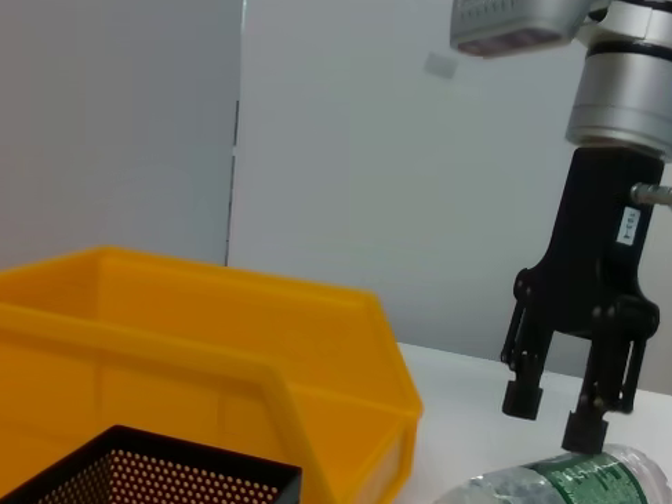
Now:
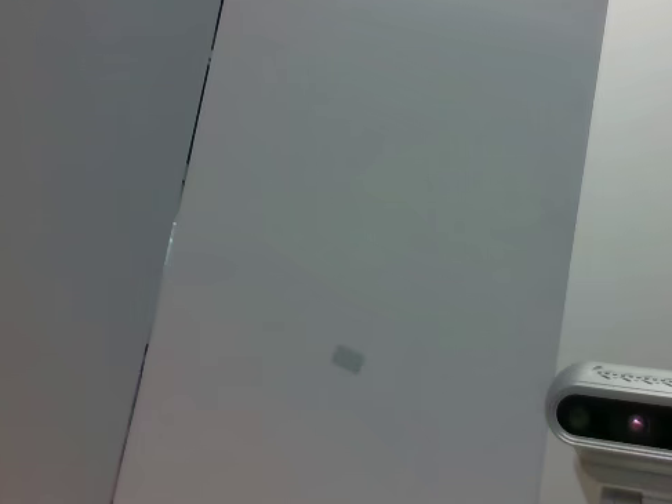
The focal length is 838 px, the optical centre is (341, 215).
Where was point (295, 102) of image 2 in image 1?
out of view
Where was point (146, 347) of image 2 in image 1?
[240, 71]
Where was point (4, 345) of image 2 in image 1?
[104, 67]
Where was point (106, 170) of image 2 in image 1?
out of view
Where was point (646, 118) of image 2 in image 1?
out of view
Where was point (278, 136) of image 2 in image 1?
out of view
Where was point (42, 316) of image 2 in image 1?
[134, 38]
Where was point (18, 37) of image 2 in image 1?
out of view
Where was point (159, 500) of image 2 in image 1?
[272, 213]
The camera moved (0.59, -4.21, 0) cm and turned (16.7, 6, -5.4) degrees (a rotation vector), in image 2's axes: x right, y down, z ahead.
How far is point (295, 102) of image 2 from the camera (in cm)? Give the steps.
Same point in image 1: out of view, so can't triangulate
Estimated depth ≈ 87.0 cm
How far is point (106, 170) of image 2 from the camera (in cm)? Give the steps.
Same point in image 1: out of view, so can't triangulate
Estimated depth ≈ 71.5 cm
